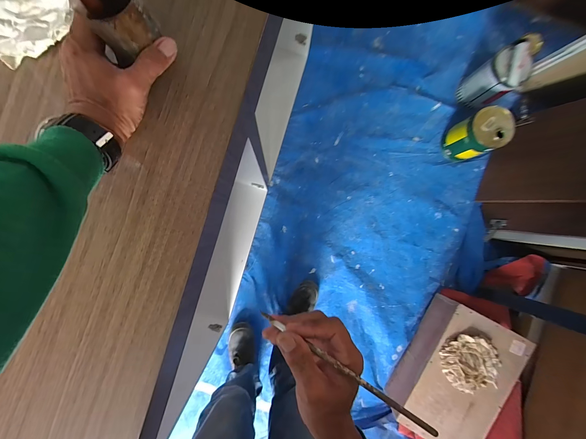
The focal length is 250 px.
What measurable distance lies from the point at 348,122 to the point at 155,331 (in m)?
1.070

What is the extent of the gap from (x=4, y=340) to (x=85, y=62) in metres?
0.244

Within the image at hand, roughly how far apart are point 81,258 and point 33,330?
0.100 meters

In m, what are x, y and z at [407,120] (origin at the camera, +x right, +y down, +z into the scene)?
(0.516, -0.446, 1.108)

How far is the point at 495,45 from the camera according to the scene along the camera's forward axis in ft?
3.602

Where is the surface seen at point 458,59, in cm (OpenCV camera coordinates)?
(74.1, -71.7, 110.5)

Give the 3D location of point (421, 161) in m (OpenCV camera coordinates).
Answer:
(0.579, -0.261, 1.112)

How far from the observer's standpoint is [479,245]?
3.489 ft

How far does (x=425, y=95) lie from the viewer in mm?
1111

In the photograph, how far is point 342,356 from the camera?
243 mm

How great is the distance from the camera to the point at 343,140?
1103mm

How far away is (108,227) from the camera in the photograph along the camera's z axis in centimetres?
30.6

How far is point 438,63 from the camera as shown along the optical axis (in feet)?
3.605

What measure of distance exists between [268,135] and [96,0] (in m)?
0.826

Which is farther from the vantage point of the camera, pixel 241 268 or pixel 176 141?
pixel 241 268

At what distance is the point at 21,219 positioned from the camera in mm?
178

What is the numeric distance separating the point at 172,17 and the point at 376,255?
3.425 ft

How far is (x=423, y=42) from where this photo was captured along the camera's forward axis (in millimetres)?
1103

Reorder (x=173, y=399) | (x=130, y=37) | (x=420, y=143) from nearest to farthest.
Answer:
(x=130, y=37) → (x=173, y=399) → (x=420, y=143)

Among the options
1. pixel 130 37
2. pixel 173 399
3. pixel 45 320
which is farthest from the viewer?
pixel 173 399

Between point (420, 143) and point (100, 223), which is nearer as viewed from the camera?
point (100, 223)

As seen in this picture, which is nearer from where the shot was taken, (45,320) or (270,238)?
(45,320)

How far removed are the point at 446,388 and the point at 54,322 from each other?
1134 millimetres
